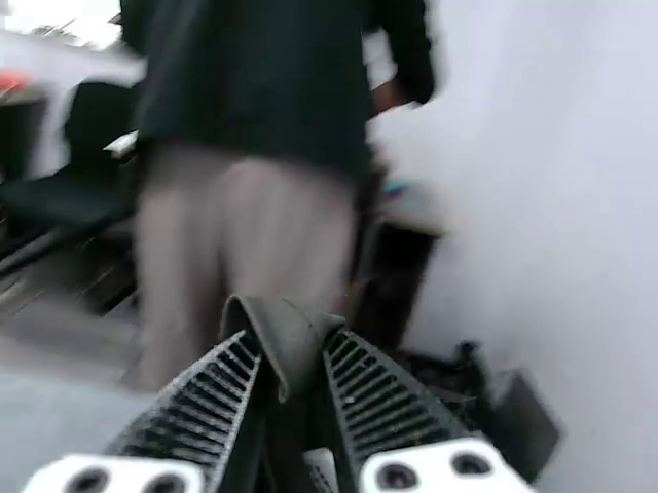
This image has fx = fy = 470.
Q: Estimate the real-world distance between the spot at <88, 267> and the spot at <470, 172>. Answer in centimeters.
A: roughly 163.2 centimeters
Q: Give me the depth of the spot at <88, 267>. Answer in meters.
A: About 2.044 meters from the camera.
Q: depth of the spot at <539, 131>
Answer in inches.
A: Roughly 56.5 inches.
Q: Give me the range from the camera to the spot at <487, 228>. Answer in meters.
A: It's about 1.627 meters away.
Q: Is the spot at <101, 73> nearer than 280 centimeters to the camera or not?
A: yes
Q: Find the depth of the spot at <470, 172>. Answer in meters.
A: About 1.739 meters from the camera.
